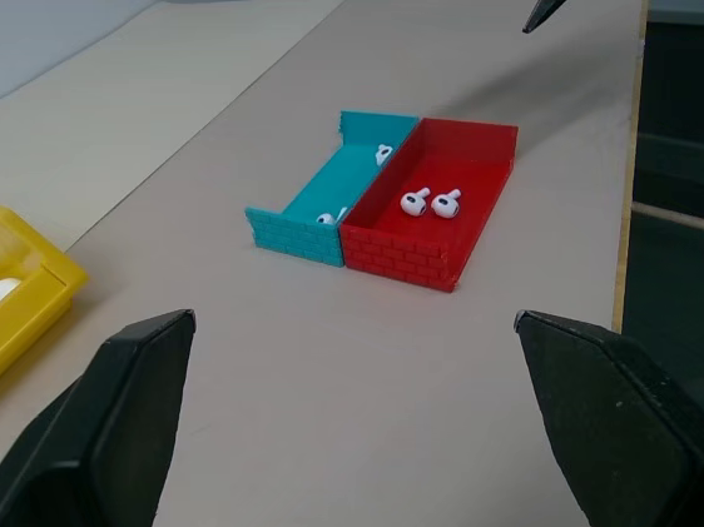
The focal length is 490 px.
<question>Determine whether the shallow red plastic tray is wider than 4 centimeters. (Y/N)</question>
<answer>Y</answer>
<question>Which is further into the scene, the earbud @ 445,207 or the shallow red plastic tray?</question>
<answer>The shallow red plastic tray</answer>
